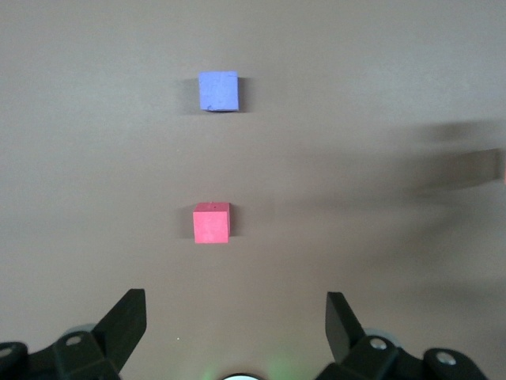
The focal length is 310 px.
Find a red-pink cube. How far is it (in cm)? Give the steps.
Position in the image: (211, 217)
Edges: (211, 203), (211, 243)
Size in pixels = 243 − 203 = 40 px
Physical size ≈ 7.6 cm
Depth = focal length × physical size / size in pixels = 310 × 7.6 / 40 = 58.9 cm
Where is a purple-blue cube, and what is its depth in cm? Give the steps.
Position in the image: (218, 86)
Edges: (219, 71), (219, 111)
Size in pixels = 111 − 71 = 40 px
Physical size ≈ 6.1 cm
Depth = focal length × physical size / size in pixels = 310 × 6.1 / 40 = 47.3 cm
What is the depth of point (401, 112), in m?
0.563
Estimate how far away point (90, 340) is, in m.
0.105
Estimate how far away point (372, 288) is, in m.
0.644
